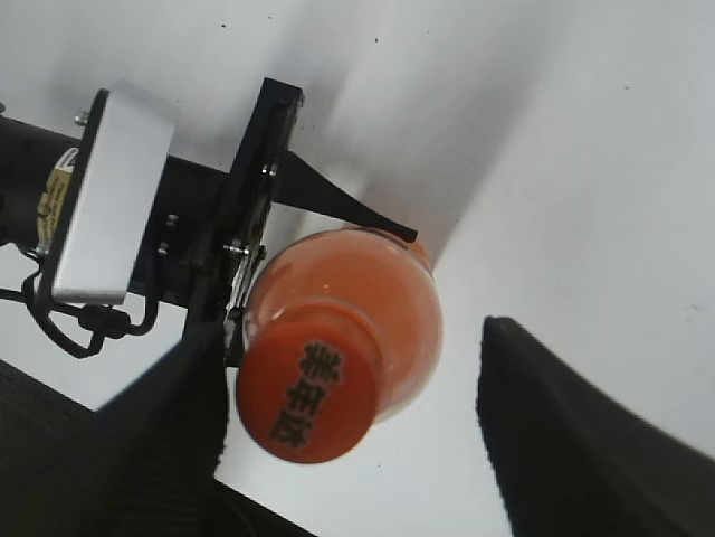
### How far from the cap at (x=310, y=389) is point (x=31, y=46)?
0.368 m.

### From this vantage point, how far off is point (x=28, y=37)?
0.363 m.

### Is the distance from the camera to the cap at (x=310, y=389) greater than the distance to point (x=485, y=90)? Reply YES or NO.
NO.

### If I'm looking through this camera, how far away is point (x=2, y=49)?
0.365 m.

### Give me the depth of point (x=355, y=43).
0.339 m.

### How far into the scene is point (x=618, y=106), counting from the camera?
0.323 m.

